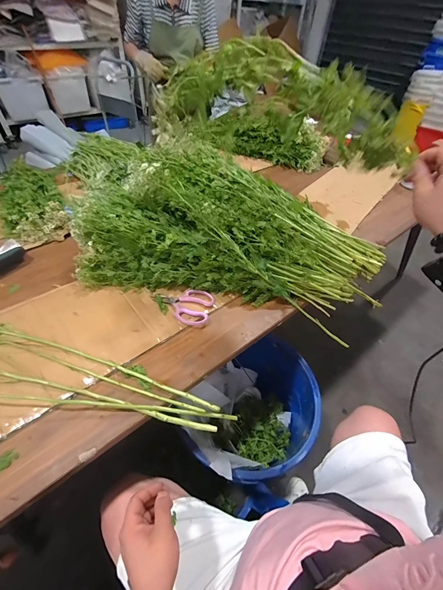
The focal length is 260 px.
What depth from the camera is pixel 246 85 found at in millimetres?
416

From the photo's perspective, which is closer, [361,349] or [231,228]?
[231,228]

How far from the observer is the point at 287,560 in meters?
0.319

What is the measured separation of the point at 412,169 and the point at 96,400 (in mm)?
681

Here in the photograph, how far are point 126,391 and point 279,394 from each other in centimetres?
73.5

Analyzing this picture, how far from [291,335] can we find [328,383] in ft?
1.012

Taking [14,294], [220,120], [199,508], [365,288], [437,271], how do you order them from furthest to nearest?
[365,288]
[220,120]
[14,294]
[199,508]
[437,271]

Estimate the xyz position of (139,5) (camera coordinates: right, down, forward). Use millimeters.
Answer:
(-413, -1464, 1314)

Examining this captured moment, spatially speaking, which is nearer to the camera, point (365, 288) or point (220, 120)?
point (220, 120)

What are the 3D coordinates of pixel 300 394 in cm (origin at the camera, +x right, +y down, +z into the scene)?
(28.1, 35.4, 92.8)

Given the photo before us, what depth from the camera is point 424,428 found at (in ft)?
4.361

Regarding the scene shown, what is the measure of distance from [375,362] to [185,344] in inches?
51.67

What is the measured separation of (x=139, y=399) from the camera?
51.1cm

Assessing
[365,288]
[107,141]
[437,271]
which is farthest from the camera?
[365,288]

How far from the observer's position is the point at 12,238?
0.757 m

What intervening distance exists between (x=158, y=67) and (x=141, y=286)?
130.7 cm

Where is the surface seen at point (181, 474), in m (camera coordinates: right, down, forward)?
(-0.157, 0.702, 1.017)

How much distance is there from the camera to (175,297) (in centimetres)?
67.5

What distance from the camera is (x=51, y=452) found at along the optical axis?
45.3 centimetres

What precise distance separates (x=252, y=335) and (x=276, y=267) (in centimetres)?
19.8

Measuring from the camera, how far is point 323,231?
809 millimetres

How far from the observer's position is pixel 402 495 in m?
0.518
